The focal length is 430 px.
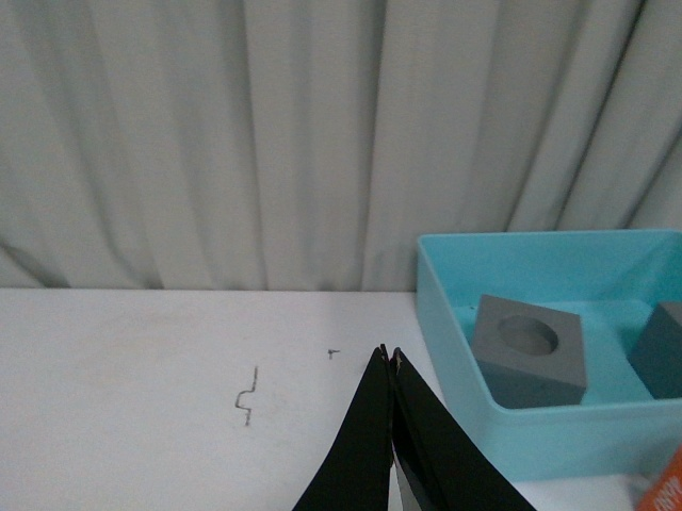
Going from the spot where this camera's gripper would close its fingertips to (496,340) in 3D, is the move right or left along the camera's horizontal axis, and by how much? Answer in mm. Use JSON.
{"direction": "right", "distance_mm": 122}

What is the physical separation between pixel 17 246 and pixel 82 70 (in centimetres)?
25.8

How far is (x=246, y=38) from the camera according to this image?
0.36 metres

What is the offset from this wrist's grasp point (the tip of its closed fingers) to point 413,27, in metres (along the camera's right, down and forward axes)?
(0.052, -0.216, 0.249)

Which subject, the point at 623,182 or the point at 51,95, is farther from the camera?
the point at 623,182

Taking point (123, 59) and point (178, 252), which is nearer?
point (123, 59)

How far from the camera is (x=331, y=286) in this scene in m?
0.55

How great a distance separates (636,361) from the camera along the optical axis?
433 millimetres

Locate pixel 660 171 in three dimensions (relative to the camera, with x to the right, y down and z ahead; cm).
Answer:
(35.3, -9.9, 46.5)

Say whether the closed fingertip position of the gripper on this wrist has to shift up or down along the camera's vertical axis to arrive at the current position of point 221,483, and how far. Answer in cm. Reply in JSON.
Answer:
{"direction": "down", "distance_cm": 15.8}

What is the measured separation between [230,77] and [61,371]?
345 mm

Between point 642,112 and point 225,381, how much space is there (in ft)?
1.61

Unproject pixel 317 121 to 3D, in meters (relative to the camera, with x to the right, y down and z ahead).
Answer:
(-0.023, -0.135, 0.411)

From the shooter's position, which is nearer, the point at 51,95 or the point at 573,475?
the point at 573,475

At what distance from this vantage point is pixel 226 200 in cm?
46.5

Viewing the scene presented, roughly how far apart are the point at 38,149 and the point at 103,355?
0.22 meters

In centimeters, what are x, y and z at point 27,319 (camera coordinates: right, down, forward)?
(-37.5, 7.0, 50.4)

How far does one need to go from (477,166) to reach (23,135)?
456mm

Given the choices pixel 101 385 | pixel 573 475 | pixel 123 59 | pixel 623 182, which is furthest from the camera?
pixel 623 182

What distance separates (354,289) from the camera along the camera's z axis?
0.55 m

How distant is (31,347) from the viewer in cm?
46.6

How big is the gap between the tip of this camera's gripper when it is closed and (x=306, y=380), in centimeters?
34.6

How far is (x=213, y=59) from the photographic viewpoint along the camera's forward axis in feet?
1.25

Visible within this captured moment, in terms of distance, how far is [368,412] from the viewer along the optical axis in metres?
0.08

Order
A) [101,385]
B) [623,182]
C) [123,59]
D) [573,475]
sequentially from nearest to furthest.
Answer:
[573,475] < [123,59] < [101,385] < [623,182]

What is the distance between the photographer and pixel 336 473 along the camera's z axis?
63 mm

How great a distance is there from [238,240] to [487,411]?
0.33 meters
